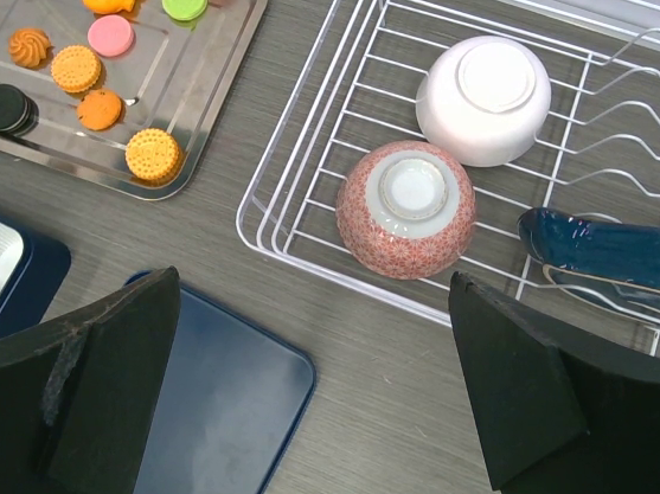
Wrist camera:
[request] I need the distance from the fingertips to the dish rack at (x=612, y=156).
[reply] 37.9 cm
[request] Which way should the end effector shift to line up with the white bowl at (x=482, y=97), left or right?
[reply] right
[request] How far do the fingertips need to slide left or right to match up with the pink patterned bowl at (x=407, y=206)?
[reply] 6.4 cm to the right
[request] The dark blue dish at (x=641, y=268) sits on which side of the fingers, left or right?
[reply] right
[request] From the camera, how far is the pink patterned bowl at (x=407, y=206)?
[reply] 33.4 cm
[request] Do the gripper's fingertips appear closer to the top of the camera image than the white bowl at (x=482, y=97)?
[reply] no
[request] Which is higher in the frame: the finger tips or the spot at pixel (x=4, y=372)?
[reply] the finger tips
